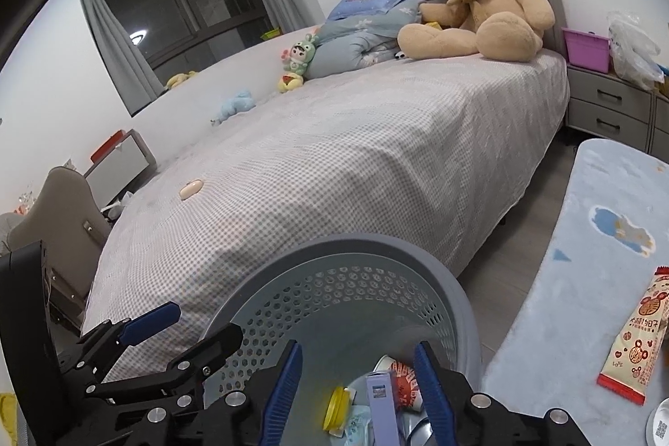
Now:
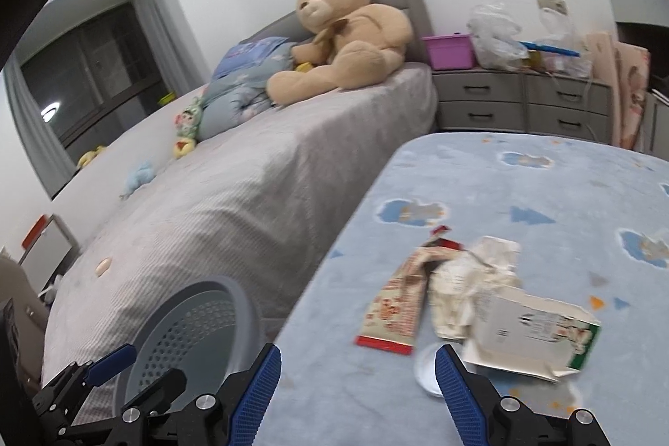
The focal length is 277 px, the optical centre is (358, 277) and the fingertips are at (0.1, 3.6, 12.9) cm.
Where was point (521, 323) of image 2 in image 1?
out of view
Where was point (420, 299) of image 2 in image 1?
[660, 346]
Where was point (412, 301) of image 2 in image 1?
[656, 347]
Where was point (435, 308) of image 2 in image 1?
out of view
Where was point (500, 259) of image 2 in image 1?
out of view
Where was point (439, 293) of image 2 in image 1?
out of view
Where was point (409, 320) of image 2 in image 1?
[650, 368]
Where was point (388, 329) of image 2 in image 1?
[632, 374]
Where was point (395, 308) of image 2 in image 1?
[645, 352]
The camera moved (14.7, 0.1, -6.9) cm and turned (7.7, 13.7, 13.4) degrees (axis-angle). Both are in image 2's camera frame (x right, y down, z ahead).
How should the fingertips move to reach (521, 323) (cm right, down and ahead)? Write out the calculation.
Same point in image 1: out of view, so can't triangulate
Depth by eye ≈ 14.6 cm
Right of the camera ≈ 9.9 cm
Down from the camera ≈ 2.8 cm
Offset = (right, down, depth) − fingertips = (9.9, 2.8, 14.6) − (0.1, 3.6, 12.9) = (9.8, -0.8, 1.7) cm
Would the fingertips close on that exact spot? no
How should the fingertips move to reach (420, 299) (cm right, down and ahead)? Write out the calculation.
Same point in image 1: (660, 346)
Lens distortion: too large to triangulate
Depth by eye ≈ 21.5 cm
Right of the camera = (x − centre x) × depth ÷ focal length = (420 − 358) × 21.5 ÷ 277 = 4.8 cm
Down from the camera = (y − centre y) × depth ÷ focal length = (299 − 277) × 21.5 ÷ 277 = 1.7 cm
Offset = (right, down, depth) − fingertips = (4.8, 1.7, 21.5) − (0.1, 3.6, 12.9) = (4.7, -1.9, 8.6) cm
Would the fingertips close on that exact spot? no
